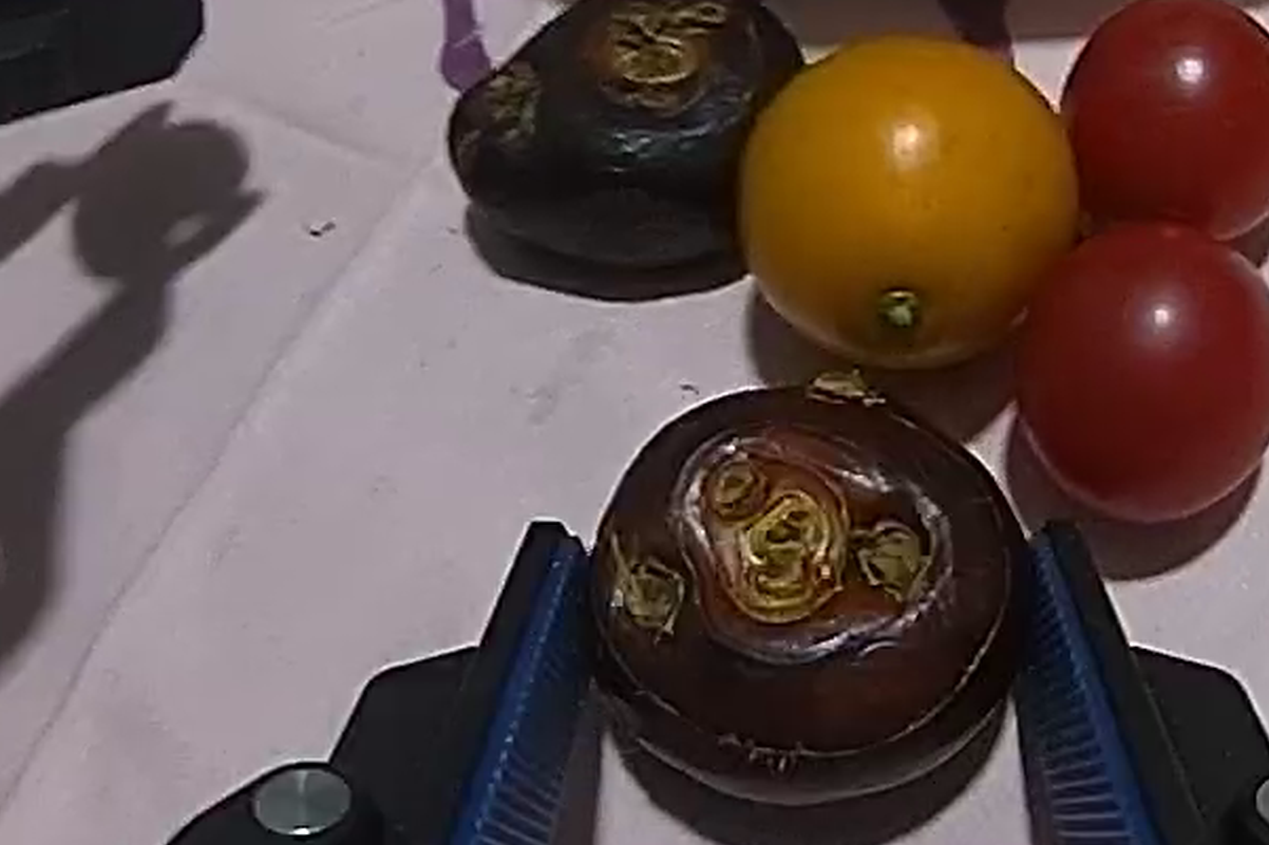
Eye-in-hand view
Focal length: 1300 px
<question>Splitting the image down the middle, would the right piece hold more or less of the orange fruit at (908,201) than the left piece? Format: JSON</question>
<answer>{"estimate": "more"}</answer>
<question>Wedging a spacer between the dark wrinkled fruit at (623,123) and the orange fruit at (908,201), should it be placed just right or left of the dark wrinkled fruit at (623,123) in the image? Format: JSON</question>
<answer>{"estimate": "right"}</answer>
